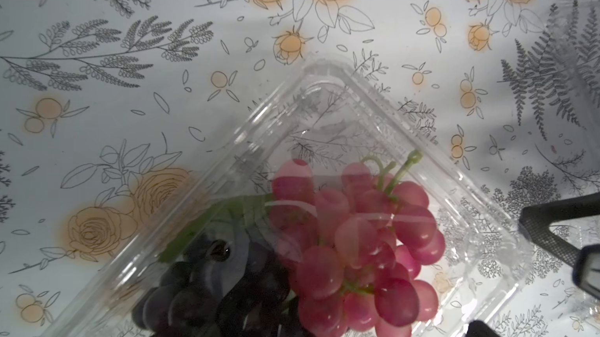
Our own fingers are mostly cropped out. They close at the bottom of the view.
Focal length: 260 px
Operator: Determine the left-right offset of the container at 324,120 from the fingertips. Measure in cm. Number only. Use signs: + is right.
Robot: -1.0
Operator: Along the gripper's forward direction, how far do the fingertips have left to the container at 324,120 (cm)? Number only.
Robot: 11.2
